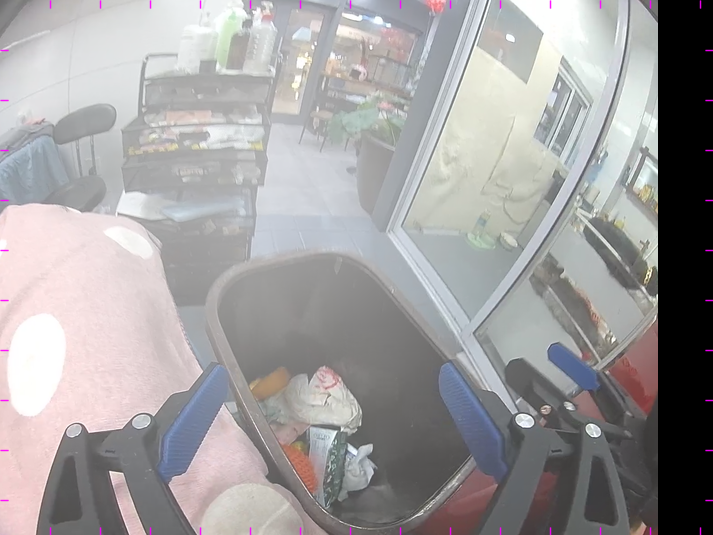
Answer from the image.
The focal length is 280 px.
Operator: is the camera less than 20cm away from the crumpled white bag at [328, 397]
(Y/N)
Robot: N
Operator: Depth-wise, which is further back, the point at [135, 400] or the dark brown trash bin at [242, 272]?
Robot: the dark brown trash bin at [242, 272]
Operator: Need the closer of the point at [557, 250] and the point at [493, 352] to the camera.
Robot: the point at [557, 250]
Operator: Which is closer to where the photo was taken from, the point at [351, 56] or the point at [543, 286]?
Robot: the point at [543, 286]
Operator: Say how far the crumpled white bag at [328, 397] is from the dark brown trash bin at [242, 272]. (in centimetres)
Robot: 25.5cm
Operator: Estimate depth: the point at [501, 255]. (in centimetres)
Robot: 183.6cm
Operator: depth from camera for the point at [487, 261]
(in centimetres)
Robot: 168.7cm
